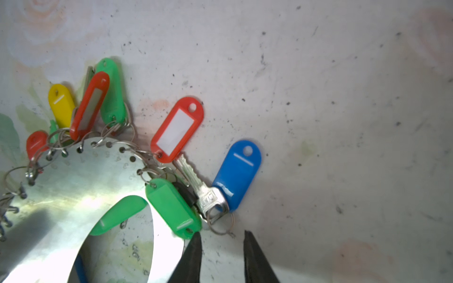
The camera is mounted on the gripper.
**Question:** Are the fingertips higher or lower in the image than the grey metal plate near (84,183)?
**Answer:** In the image, the fingertips appear lower than the grey metal plate near (84,183).

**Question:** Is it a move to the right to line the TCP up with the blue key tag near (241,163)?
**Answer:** yes

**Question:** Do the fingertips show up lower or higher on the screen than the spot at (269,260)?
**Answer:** The fingertips are higher in the photo.

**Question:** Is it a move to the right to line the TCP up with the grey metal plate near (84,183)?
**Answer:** no

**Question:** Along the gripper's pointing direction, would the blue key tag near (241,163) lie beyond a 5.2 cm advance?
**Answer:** no

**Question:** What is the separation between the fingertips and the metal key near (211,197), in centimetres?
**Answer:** 2.5 cm in a straight line.

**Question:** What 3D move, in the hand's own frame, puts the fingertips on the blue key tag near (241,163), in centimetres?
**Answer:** Shift 1.4 cm right, 3.3 cm up and 2.7 cm forward.

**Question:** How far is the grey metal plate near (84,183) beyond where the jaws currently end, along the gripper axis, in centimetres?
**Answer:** Around 2.8 cm forward.

